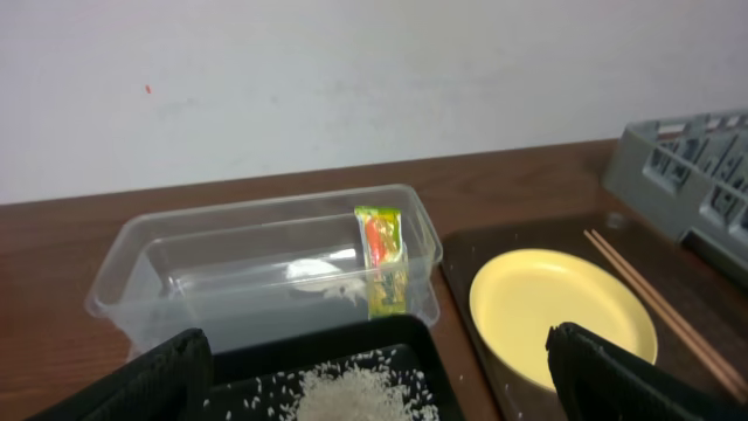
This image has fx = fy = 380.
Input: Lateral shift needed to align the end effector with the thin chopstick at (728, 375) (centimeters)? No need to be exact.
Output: Something like 33 cm to the right.
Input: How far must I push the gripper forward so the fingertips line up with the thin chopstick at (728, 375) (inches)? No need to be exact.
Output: Approximately 7 in.
